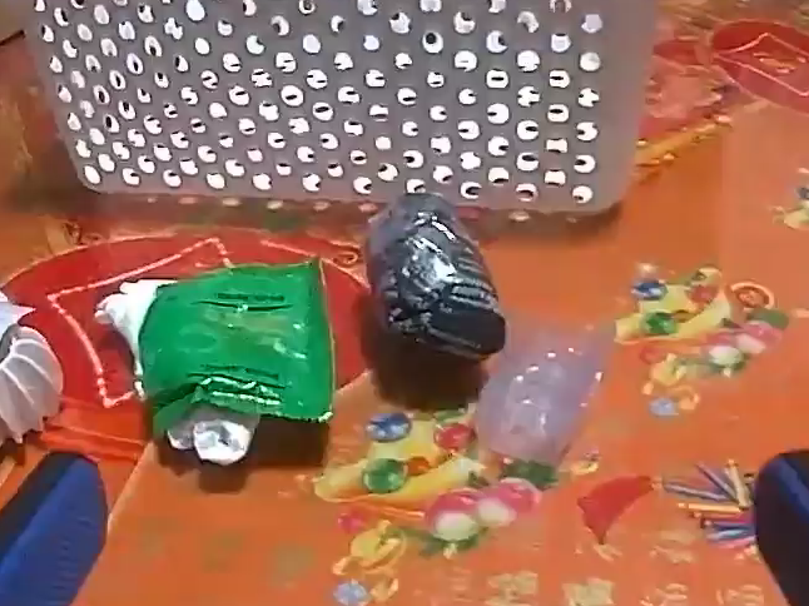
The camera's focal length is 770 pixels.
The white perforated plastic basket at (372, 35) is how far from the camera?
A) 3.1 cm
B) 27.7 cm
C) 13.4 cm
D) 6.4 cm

B

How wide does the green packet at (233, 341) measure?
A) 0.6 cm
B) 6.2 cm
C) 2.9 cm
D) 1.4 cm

B

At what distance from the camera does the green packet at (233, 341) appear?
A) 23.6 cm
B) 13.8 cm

A

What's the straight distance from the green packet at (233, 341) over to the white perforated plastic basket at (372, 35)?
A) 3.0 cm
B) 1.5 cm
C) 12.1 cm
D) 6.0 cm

C

